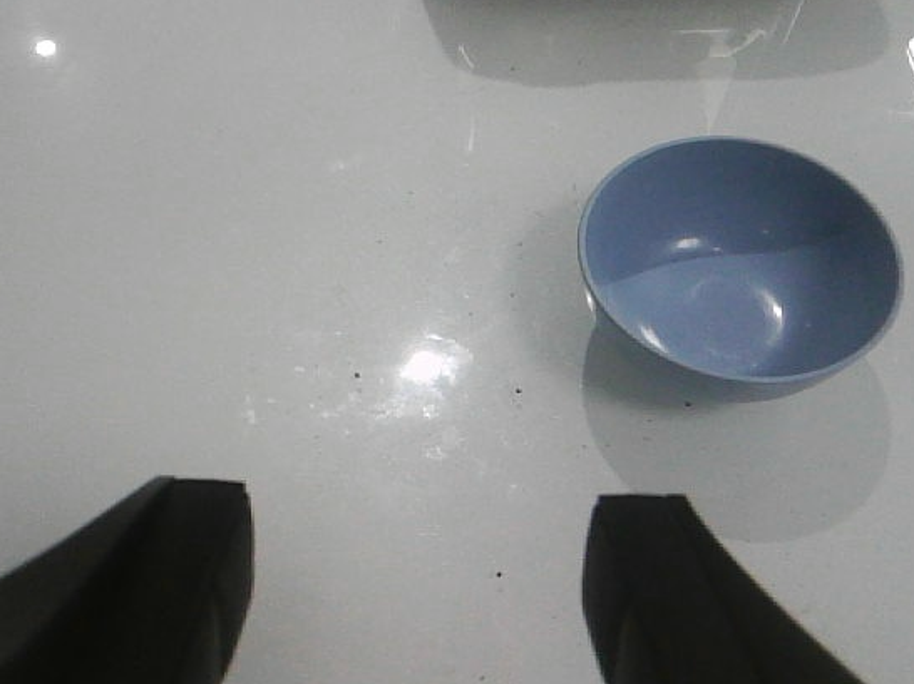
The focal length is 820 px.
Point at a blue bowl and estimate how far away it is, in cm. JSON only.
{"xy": [735, 256], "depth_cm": 41.0}
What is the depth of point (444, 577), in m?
0.341
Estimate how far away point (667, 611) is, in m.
0.088
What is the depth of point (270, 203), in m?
0.455
